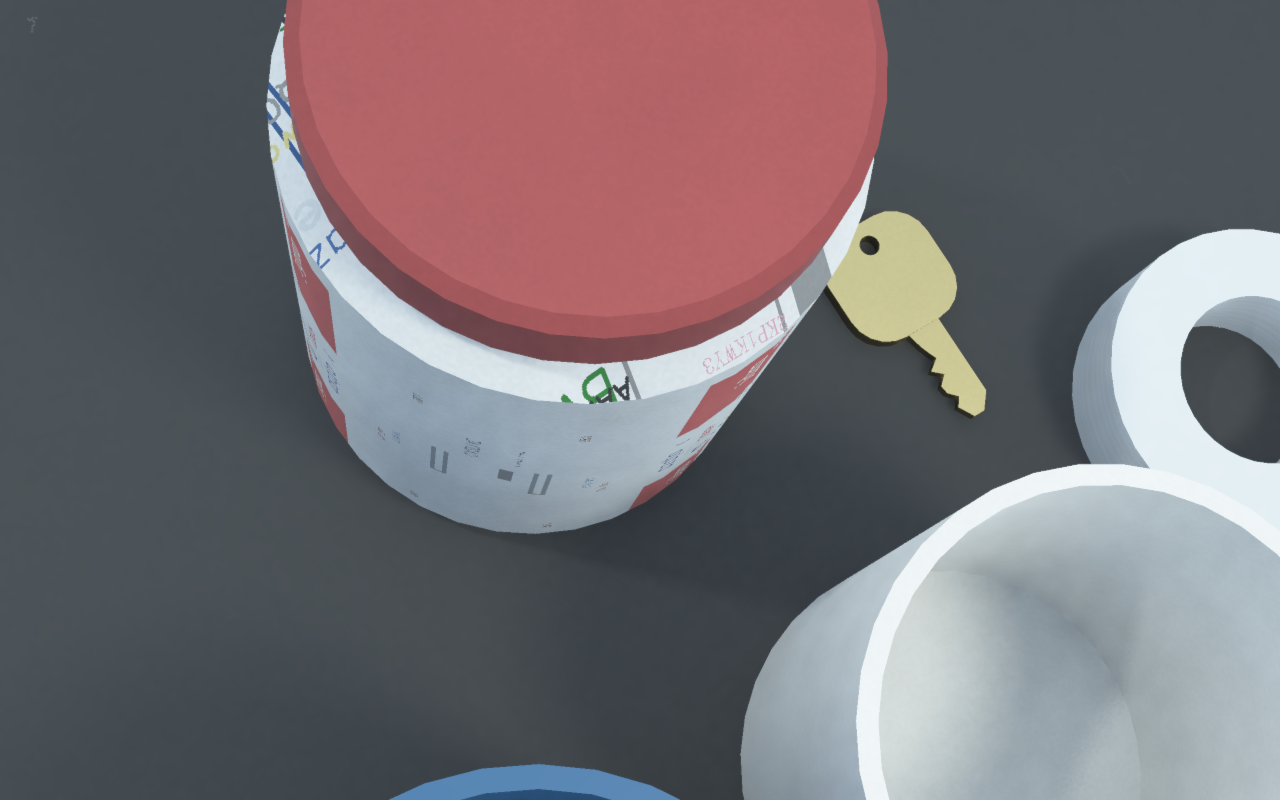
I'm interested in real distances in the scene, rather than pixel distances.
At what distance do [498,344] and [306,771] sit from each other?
0.390ft

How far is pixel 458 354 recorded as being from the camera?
213 millimetres

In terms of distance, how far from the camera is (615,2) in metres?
0.21

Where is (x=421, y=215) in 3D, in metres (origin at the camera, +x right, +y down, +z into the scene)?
(-0.025, -0.021, 0.198)

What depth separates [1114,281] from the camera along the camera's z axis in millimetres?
337

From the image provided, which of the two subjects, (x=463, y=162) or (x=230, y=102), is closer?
(x=463, y=162)

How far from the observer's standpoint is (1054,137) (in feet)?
1.13

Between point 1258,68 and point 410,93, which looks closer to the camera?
point 410,93

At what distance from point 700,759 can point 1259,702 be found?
0.10 metres

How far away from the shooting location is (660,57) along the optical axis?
0.21 m

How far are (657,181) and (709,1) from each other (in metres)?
0.03

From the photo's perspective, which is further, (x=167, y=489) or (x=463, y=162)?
(x=167, y=489)

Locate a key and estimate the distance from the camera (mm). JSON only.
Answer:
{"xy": [904, 300], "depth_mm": 327}

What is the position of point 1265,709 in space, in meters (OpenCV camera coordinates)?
(0.096, 0.048, 0.264)

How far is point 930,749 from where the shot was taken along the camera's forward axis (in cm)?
30.5

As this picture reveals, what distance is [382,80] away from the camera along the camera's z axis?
0.20 meters

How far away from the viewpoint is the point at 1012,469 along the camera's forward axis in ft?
1.06

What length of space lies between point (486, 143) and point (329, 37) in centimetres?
2.2
